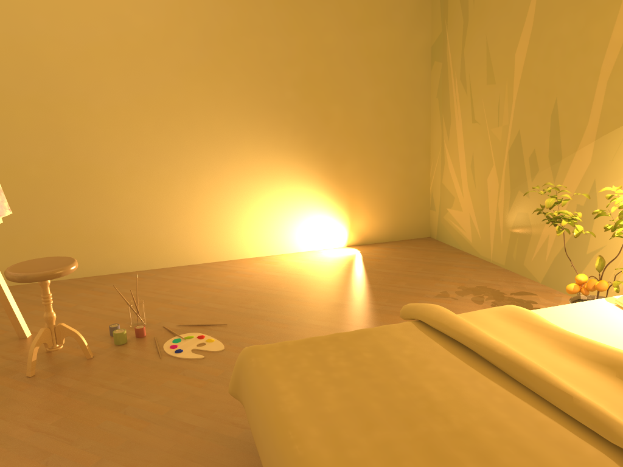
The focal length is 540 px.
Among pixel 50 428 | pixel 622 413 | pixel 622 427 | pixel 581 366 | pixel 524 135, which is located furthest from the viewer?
pixel 524 135

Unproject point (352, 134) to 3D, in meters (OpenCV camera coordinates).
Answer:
(0.38, -0.90, 4.93)

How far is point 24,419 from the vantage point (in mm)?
2387

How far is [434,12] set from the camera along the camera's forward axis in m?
4.85

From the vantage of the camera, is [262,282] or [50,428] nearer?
[50,428]

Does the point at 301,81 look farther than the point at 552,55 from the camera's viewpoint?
Yes

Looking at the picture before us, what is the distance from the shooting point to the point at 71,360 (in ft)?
9.67

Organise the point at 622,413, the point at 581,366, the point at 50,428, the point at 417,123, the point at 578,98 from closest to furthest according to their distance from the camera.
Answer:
the point at 622,413 < the point at 581,366 < the point at 50,428 < the point at 578,98 < the point at 417,123

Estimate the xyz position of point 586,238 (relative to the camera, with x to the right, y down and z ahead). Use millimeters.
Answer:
(1735, 33, 3408)

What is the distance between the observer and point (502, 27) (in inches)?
157

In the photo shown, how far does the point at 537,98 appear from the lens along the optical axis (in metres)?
3.70

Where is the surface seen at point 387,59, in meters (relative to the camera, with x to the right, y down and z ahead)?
(0.68, -1.57, 4.87)

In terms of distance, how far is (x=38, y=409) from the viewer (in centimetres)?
246

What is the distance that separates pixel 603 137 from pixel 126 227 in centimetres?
358

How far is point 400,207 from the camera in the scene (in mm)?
5213

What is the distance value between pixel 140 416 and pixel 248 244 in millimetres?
2592

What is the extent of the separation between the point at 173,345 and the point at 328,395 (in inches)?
65.0

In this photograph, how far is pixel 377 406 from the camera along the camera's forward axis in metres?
1.58

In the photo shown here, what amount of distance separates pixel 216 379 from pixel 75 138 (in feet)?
8.48

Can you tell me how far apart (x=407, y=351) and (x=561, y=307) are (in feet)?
2.92

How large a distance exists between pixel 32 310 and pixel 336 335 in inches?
105

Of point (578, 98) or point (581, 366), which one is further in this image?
point (578, 98)

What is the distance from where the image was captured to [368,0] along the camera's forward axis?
472 centimetres
